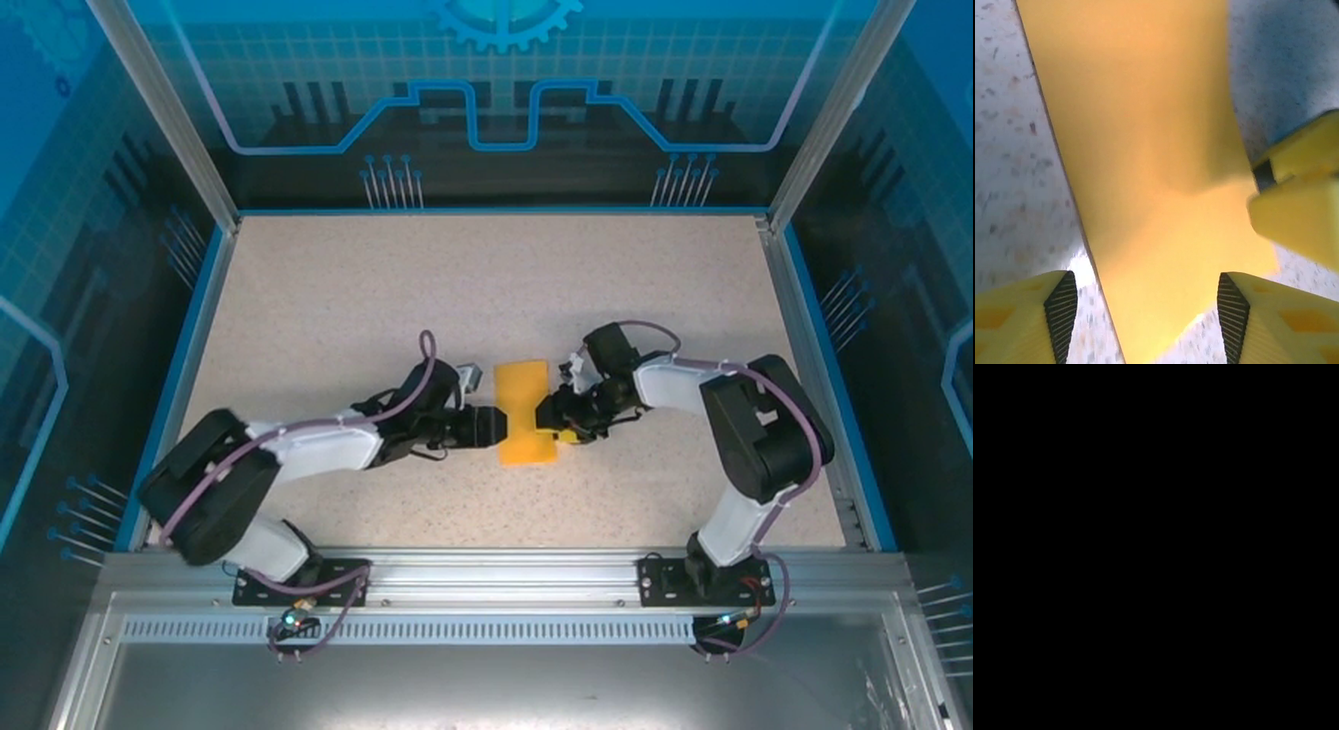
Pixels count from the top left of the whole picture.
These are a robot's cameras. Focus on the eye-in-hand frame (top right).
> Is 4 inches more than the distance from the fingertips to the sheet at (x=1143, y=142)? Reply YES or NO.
YES.
